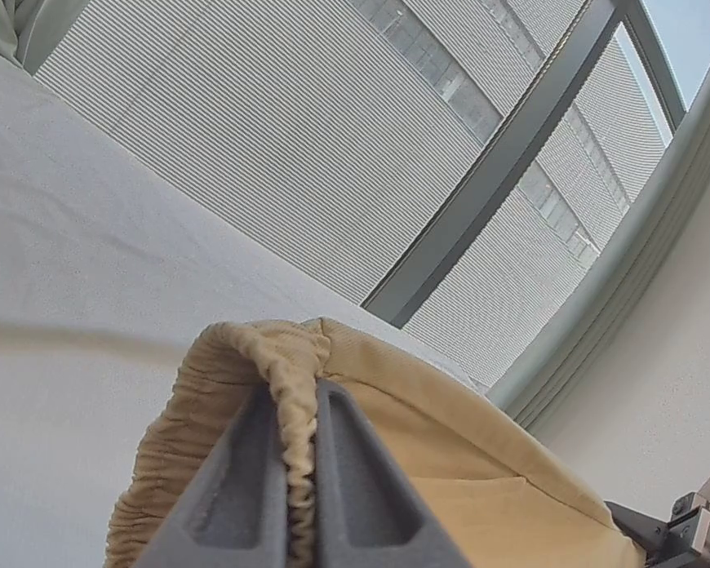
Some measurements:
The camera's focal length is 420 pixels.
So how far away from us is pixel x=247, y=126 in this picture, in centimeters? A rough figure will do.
The depth is 106 centimeters.
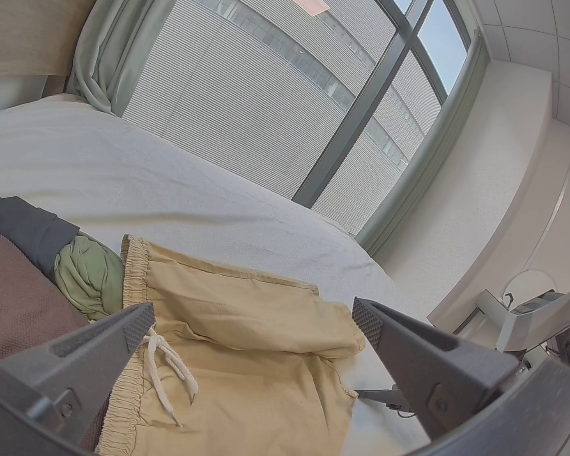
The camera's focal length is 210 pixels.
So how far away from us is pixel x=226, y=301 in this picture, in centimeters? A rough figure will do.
The depth is 26 centimeters.
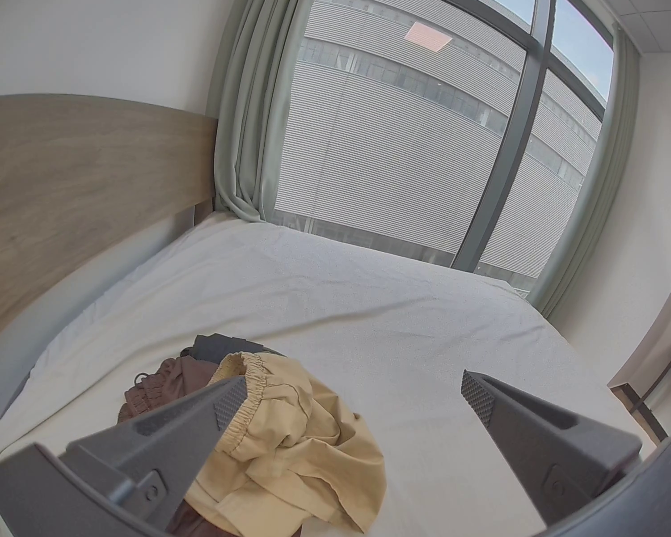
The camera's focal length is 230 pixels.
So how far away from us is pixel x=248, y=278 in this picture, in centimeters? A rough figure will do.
The depth is 72 centimeters.
